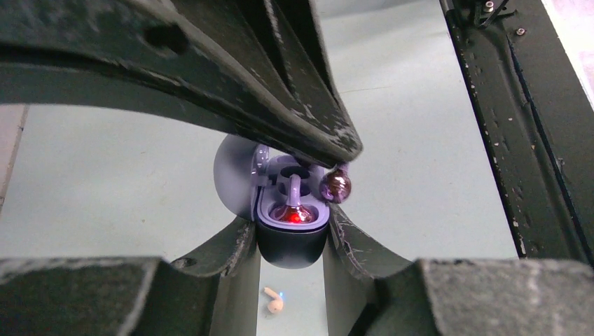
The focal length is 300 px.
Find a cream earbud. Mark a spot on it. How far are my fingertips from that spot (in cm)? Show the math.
Where the fingertips would meet: pixel (295, 207), depth ≈ 14.9 cm
Cream earbud: pixel (275, 306), depth ≈ 34.0 cm
Forward = object depth - fingertip depth = 34.0 - 14.9 = 19.1 cm
Right of the fingertips ≈ -2.5 cm
Down from the fingertips ≈ 13.7 cm
Straight-line distance = sqrt(forward^2 + right^2 + down^2) = sqrt(19.1^2 + (-2.5)^2 + 13.7^2) = 23.6 cm
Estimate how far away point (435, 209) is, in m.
0.352
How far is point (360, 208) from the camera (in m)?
0.368
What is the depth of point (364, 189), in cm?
37.4
